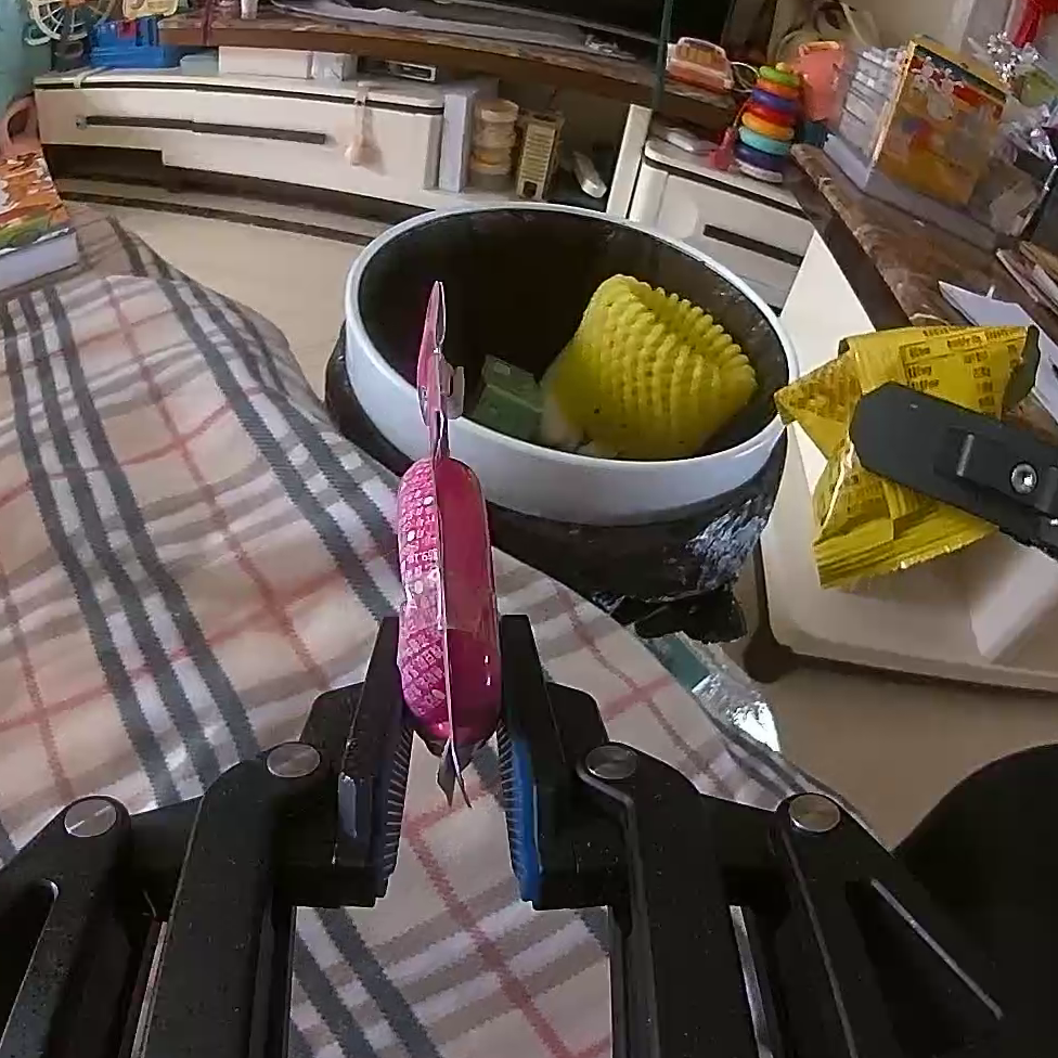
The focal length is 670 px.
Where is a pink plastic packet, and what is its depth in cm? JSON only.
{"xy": [452, 671], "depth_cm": 8.5}
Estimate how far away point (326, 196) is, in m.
1.41
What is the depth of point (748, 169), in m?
1.10
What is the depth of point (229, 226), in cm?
138.9
